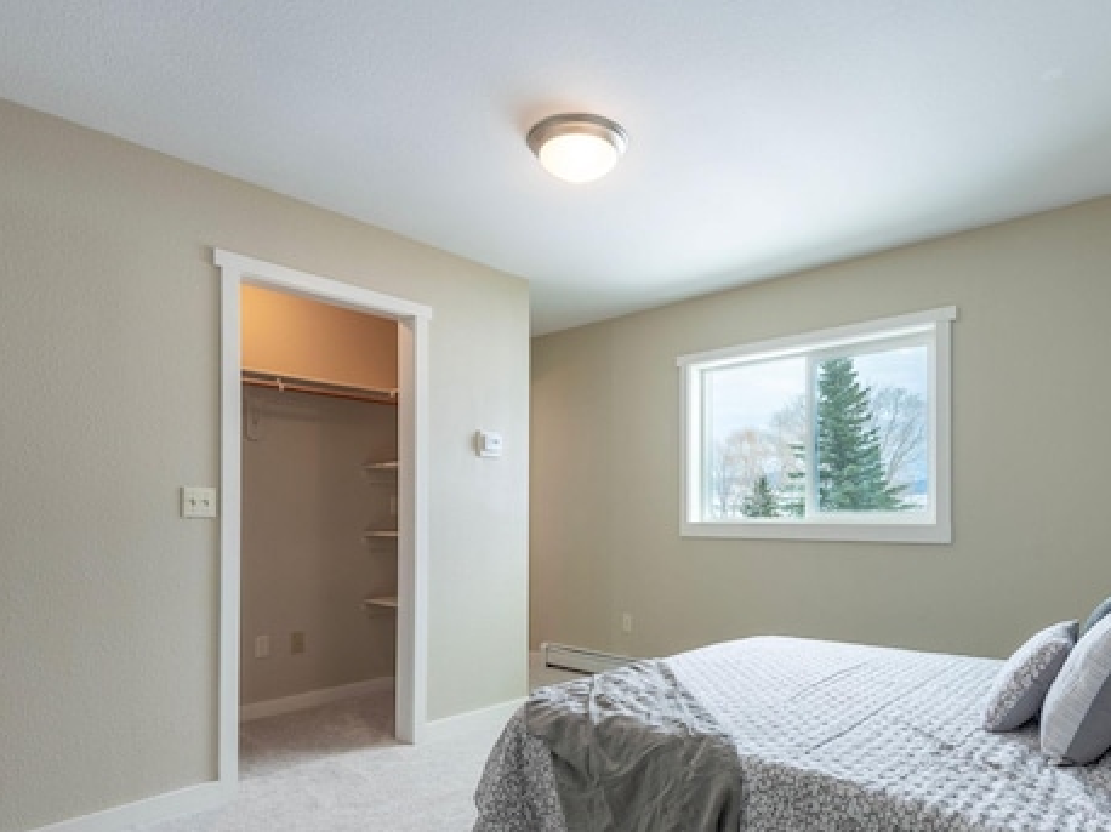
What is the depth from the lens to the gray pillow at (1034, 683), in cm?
169.1
